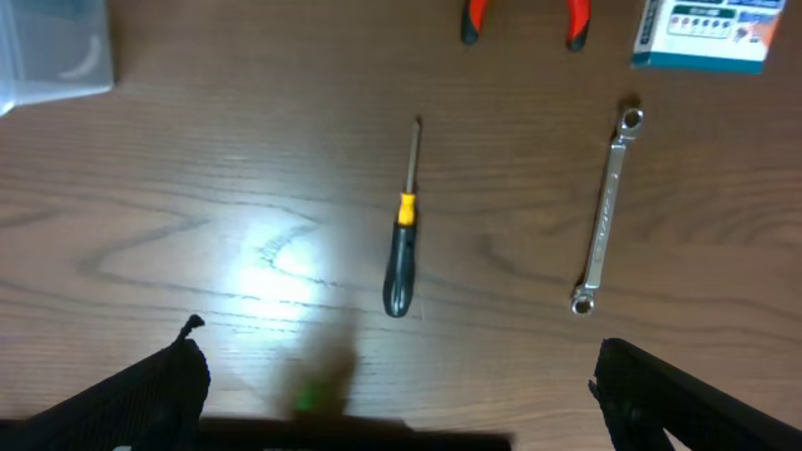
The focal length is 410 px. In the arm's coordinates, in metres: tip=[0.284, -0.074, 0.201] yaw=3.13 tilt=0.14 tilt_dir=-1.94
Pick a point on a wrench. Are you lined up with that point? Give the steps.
Wrench: at (583, 298)
Going straight down, the gripper lands at: (384, 185)
Error right in the picture ≈ 0.159 m
Error up in the picture ≈ -0.092 m
Picture right, in the arm's axes = (cos(yaw), sin(yaw)) = (cos(3.13), sin(3.13)) = (-1.000, 0.012)
Picture up, in the arm's axes = (-sin(yaw), cos(yaw)) = (-0.012, -1.000)
Move = error right · picture right + error up · picture up = 0.159 · (-1.000, 0.012) + (-0.092) · (-0.012, -1.000) = (-0.158, 0.094) m
Goal = tip + move = (0.284, -0.074) + (-0.158, 0.094) = (0.126, 0.020) m
Distance to move = √((-0.158)² + 0.094²) = 0.184 m
Lined up (within 0.02 m)? 0.184 ≥ 0.02, so no
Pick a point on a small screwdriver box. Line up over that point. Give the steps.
Small screwdriver box: at (708, 35)
Going straight down, the gripper lands at: (384, 185)
Error right in the picture ≈ 0.203 m
Error up in the picture ≈ 0.100 m
Picture right, in the arm's axes = (cos(yaw), sin(yaw)) = (cos(3.13), sin(3.13)) = (-1.000, 0.012)
Picture up, in the arm's axes = (-sin(yaw), cos(yaw)) = (-0.012, -1.000)
Move = error right · picture right + error up · picture up = 0.203 · (-1.000, 0.012) + 0.100 · (-0.012, -1.000) = (-0.204, -0.098) m
Goal = tip + move = (0.284, -0.074) + (-0.204, -0.098) = (0.080, -0.172) m
Distance to move = √((-0.204)² + (-0.098)²) = 0.226 m
Already lined up (within 0.02 m)? 0.226 ≥ 0.02, so no
